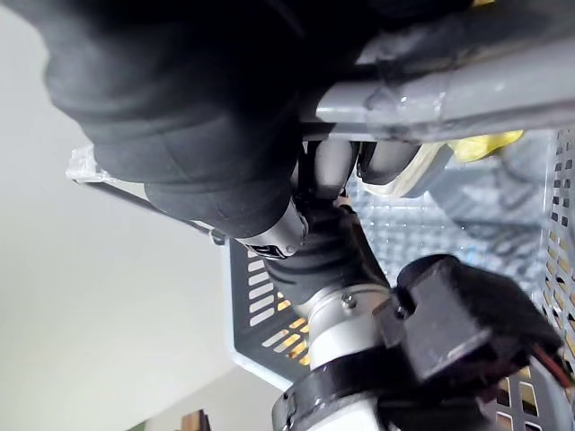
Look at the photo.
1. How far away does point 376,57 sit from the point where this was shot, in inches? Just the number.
2.5
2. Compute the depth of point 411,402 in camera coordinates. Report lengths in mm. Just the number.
122
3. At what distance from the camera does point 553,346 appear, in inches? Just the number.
4.2
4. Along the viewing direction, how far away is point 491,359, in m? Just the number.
0.110
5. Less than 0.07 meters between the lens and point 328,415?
No.
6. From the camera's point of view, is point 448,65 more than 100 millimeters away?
No.
